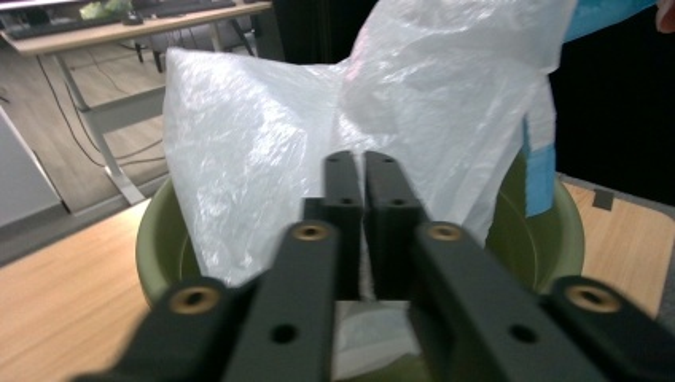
1. Out of point [42, 118] and point [19, 284], which is closer in?
A) point [19, 284] B) point [42, 118]
A
2. At what distance from the camera does point [102, 304] appear?
A) 92 centimetres B) 38 centimetres C) 59 centimetres
B
3. Any idea how far point [96, 24] is from point [19, 284]?
A) 254 centimetres B) 138 centimetres
B
